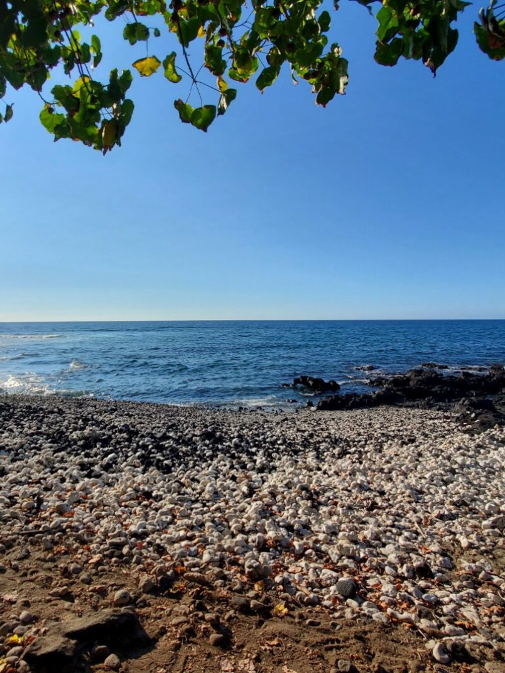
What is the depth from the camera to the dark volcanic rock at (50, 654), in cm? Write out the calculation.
Edge pixels: (23, 654), (78, 654)
Actual span across the line of sight ≈ 38.6 cm
Apparent span = 78 − 23 = 55 px
Focal length ≈ 420 px
Depth = focal length × actual span ÷ apparent span = 420 × 38.6 ÷ 55 = 294.8 cm
